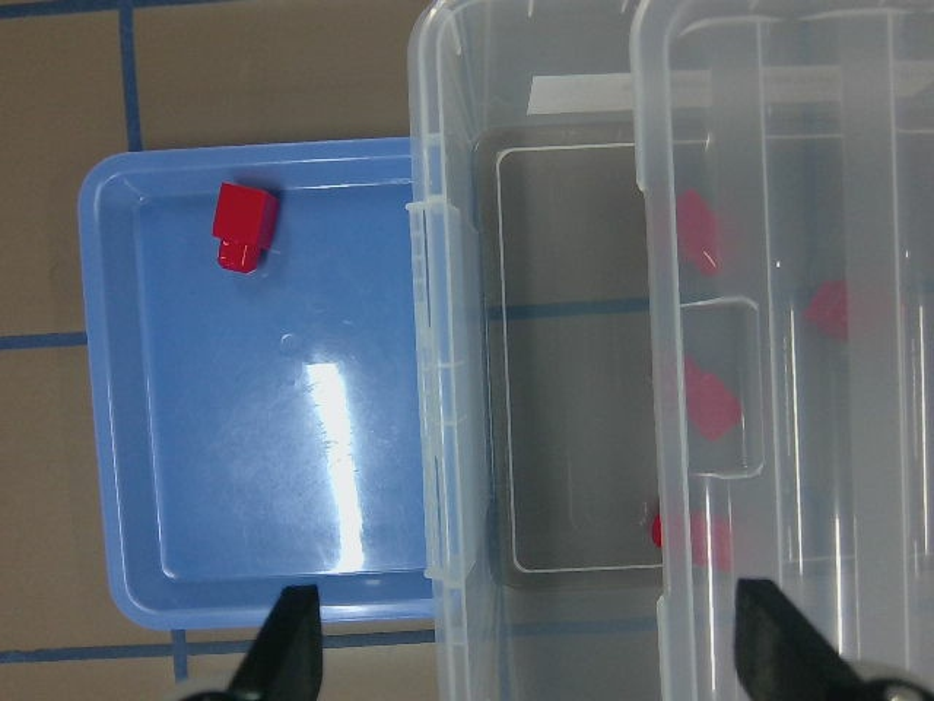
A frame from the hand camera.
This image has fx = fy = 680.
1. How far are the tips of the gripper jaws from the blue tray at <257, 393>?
I'd put it at 15 inches.
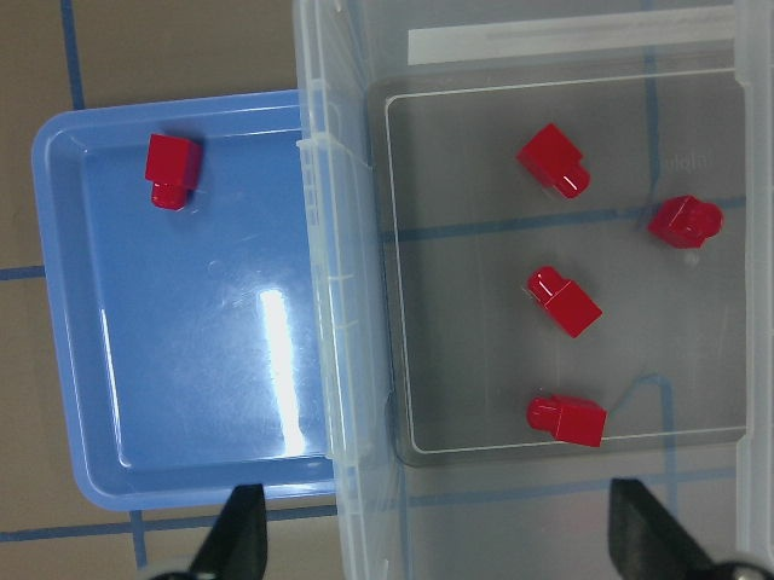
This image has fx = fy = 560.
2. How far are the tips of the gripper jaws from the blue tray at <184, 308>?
I'd put it at 15 inches.
